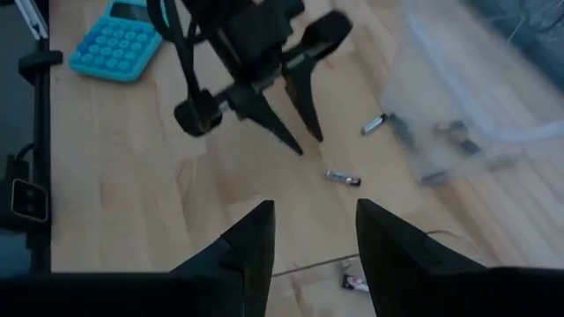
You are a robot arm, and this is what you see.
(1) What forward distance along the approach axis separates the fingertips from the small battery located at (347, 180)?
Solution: 22.6 centimeters
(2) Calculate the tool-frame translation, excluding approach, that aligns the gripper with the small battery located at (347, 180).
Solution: 6.6 centimeters to the right / 9.1 centimeters down
